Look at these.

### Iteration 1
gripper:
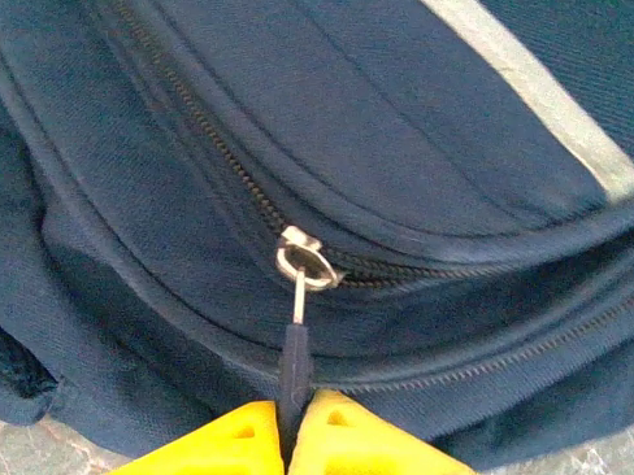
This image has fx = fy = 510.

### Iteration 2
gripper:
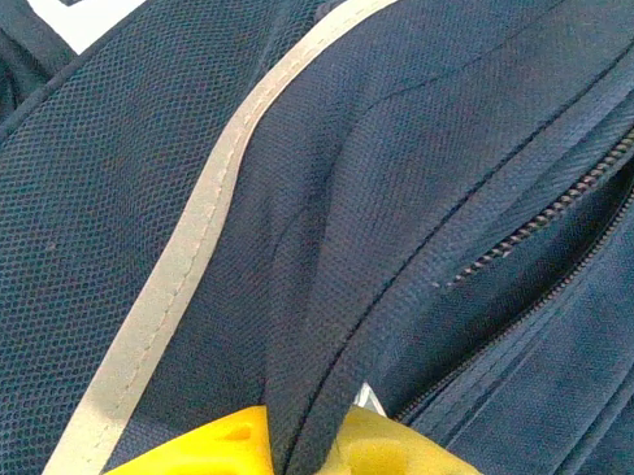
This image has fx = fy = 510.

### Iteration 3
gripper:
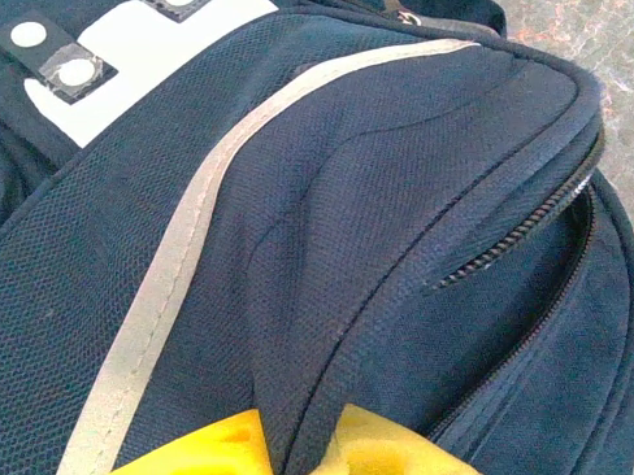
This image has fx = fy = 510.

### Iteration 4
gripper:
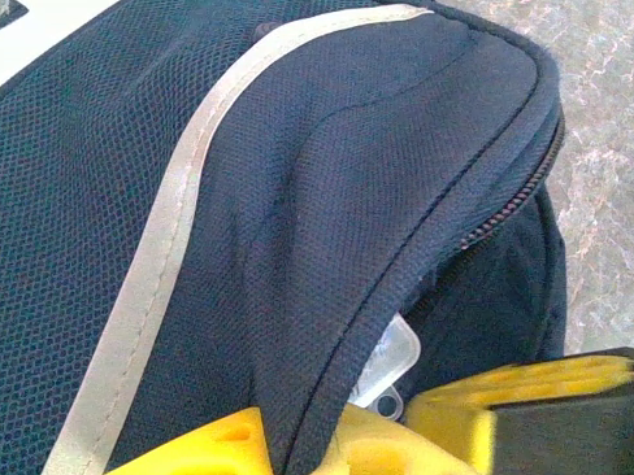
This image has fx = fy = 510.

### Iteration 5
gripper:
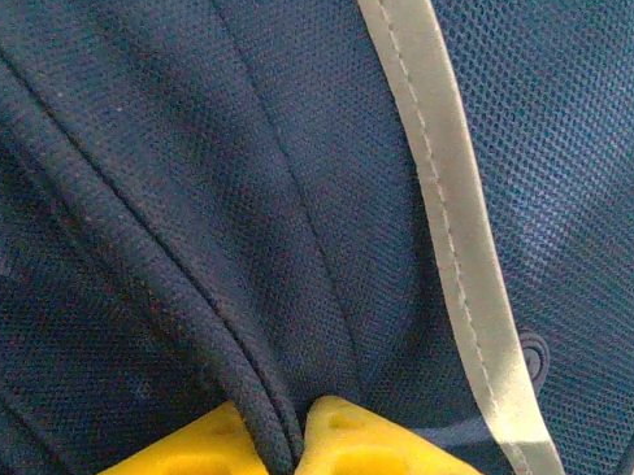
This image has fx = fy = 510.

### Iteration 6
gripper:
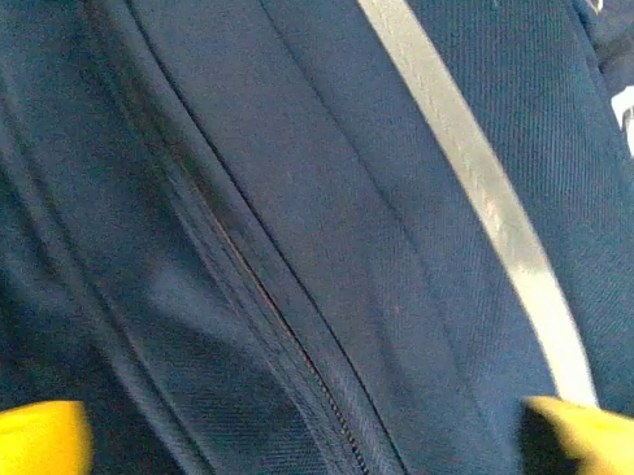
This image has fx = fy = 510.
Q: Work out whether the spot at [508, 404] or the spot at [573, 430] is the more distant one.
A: The spot at [508, 404].
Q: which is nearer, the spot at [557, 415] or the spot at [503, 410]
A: The spot at [557, 415].
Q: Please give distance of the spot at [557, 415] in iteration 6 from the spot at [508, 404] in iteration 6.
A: Approximately 6.2cm.
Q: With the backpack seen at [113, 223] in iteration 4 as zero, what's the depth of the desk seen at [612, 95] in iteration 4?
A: Approximately 29.7cm.
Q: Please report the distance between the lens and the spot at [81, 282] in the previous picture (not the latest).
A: Approximately 8.0cm.
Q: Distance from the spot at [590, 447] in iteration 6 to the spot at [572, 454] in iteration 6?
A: Approximately 0.4cm.
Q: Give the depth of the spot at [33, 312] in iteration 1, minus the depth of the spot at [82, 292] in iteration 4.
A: 3.6cm.
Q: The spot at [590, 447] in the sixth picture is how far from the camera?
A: Approximately 7.2cm.
